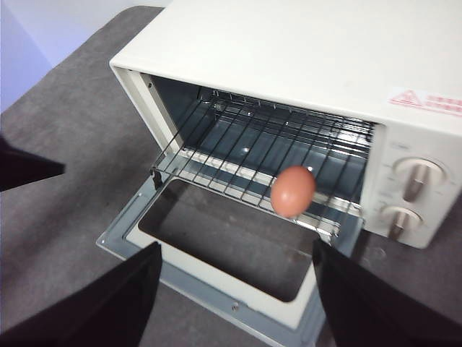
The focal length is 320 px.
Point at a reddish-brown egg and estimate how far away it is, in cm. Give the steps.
Pixel: (294, 191)
Edge pixels: (293, 165), (293, 218)
Span in pixels = 218 - 165 = 53 px
Actual span ~ 5.8 cm
Distance from the camera = focal length * actual span / span in pixels = 320 * 5.8 / 53 = 35.0 cm
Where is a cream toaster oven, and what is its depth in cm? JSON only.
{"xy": [289, 50], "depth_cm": 30.4}
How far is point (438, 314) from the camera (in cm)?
7.4
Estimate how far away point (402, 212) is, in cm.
30.6
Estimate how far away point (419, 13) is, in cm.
29.7
